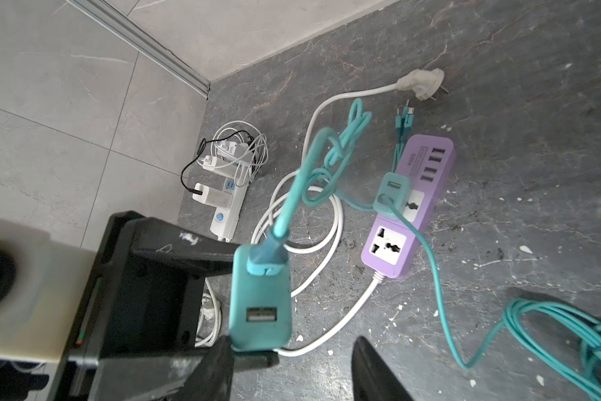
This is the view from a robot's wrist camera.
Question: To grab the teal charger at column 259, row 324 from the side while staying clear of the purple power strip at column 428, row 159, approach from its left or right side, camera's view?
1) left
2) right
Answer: 1

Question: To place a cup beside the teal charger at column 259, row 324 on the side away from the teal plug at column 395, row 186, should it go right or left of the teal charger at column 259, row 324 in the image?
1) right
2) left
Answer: 2

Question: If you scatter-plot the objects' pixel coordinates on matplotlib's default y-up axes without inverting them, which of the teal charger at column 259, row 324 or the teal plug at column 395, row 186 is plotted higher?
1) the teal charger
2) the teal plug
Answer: 1

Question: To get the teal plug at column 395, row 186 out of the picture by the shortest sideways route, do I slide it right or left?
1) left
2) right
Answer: 2

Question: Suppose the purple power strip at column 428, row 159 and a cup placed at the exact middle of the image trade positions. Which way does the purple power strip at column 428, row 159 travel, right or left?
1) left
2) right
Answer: 1

